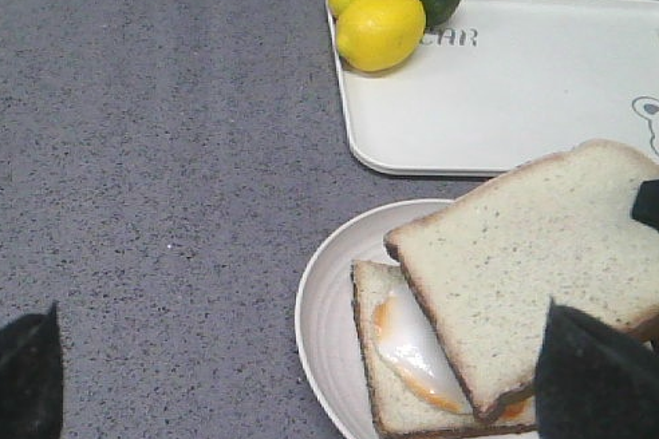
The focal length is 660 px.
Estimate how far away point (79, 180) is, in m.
0.451
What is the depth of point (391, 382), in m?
0.347
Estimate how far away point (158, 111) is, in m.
0.509
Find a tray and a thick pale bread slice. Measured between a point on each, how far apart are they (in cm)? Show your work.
Tray: at (527, 75), depth ≈ 58.7 cm
Thick pale bread slice: at (544, 232), depth ≈ 30.5 cm
Difference in the image plane ≈ 15.4 cm
Depth difference = 58.7 - 30.5 = 28.2 cm
Straight-line distance = sqrt(difference in the image plane^2 + depth difference^2) = sqrt(15.4^2 + 28.2^2) = 32.1 cm
